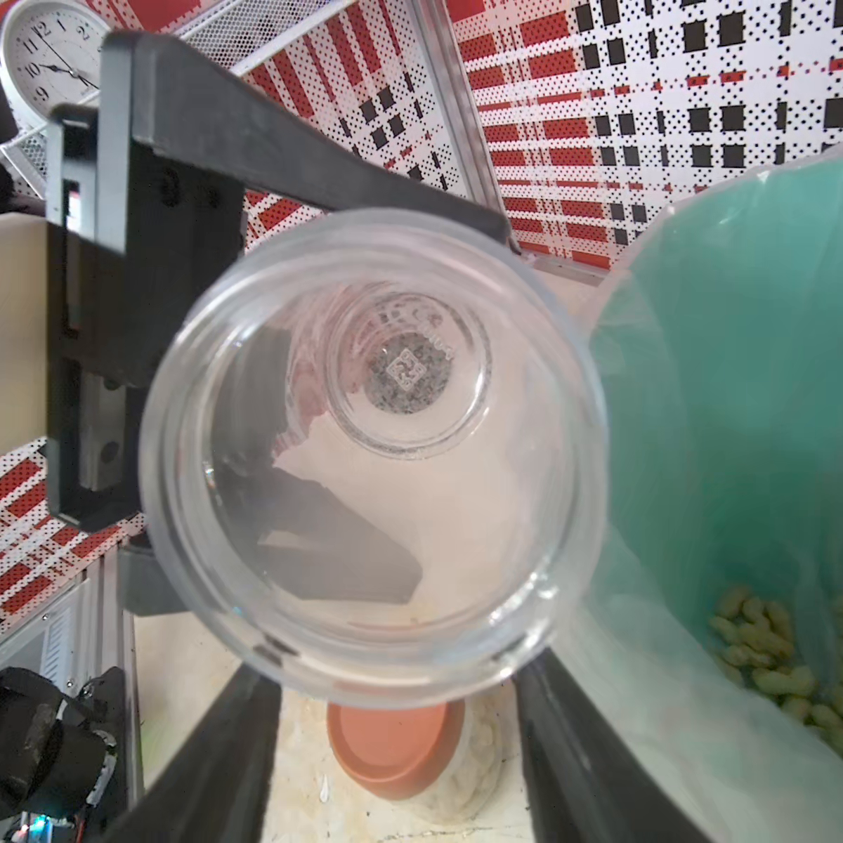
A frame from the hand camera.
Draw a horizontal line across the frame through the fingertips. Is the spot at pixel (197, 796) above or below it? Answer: below
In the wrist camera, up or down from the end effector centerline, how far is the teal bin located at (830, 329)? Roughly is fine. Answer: up 2 centimetres
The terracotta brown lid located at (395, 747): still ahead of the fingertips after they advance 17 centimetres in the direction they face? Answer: no
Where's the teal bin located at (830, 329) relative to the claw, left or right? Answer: right
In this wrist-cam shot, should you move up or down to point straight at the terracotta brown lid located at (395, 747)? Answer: down
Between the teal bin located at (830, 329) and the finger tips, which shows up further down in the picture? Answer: the finger tips
